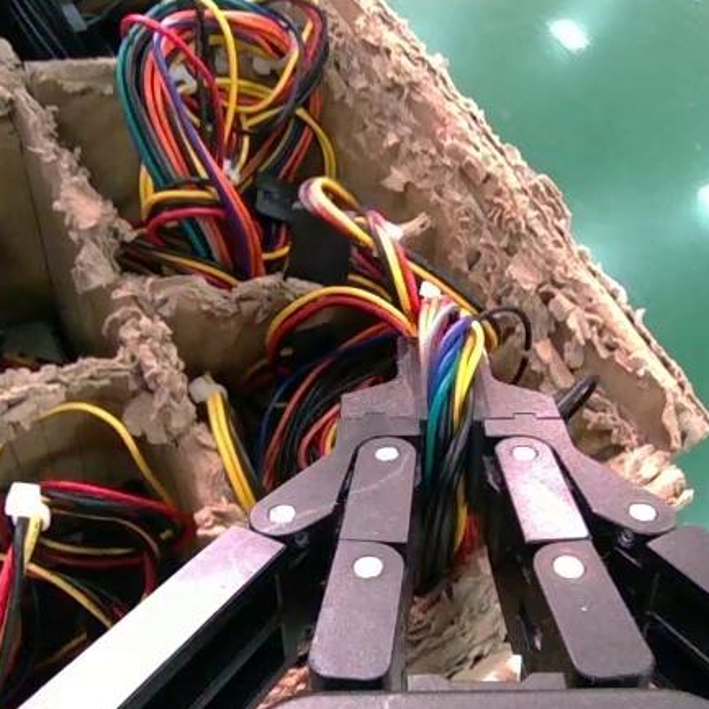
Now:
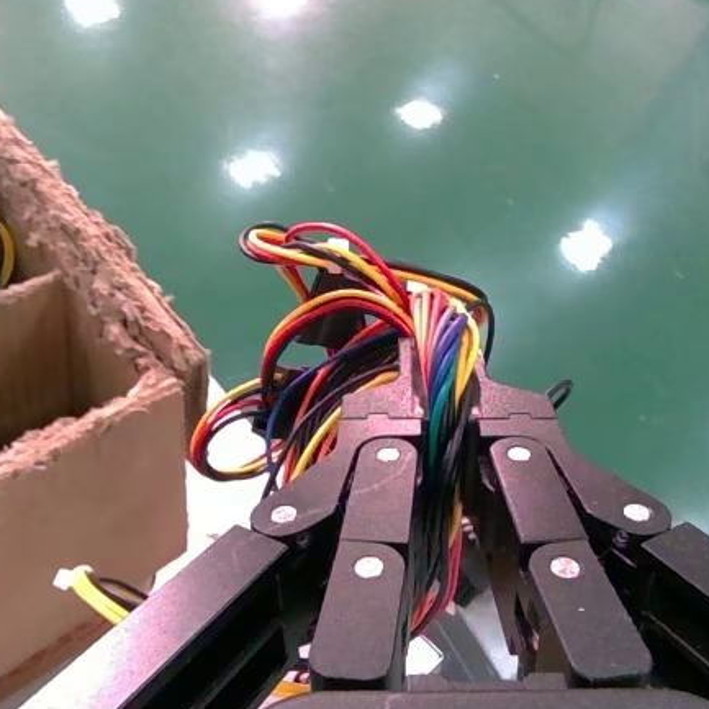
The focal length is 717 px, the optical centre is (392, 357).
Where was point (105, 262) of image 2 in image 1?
[536, 238]
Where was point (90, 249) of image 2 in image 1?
[509, 212]
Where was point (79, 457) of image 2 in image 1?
hidden
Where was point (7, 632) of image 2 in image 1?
out of view
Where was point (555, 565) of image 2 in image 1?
on the gripper
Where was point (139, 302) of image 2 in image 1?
[604, 314]
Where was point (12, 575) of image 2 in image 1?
out of view
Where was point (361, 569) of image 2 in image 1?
on the gripper
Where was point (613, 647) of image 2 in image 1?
on the gripper
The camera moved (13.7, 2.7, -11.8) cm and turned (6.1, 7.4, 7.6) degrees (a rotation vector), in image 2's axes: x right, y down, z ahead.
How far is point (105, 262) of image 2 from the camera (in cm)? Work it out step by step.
Same point in image 1: (536, 238)
Lens distortion: small
Without the rotation = (536, 238) rotated by (-6.1, -7.4, -7.6) degrees = (429, 305)
Parallax in x = 429 - 105 = 324 px
Pixels from centre = 429 - 392 = 37 px
Depth = (focal length × move right - pixels from centre × move ahead) / parallax = (717 × 13.7 - 37 × (-11.8)) / 324 = (9822.9 - (-436.6)) / 324 = 10259.5 / 324 = 31.7 cm
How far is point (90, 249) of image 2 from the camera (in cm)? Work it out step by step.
Same point in image 1: (509, 212)
Lens distortion: small
Without the rotation = (509, 212) rotated by (-6.1, -7.4, -7.6) degrees = (400, 283)
Parallax in x = 400 - 90 = 310 px
Pixels from centre = 400 - 392 = 8 px
Depth = (focal length × move right - pixels from centre × move ahead) / parallax = (717 × 13.7 - 8 × (-11.8)) / 310 = (9822.9 - (-94.4)) / 310 = 9917.3 / 310 = 32.0 cm
